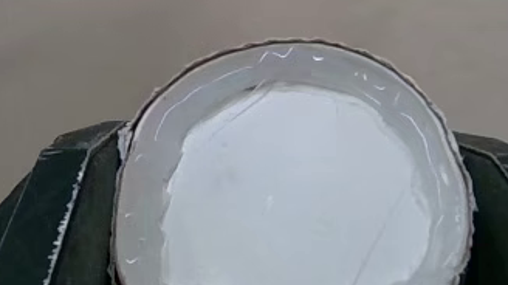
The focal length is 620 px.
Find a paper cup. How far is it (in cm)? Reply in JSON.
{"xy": [293, 225], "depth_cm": 8.1}
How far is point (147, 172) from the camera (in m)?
0.087
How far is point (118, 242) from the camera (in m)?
0.081
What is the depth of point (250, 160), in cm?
8.7
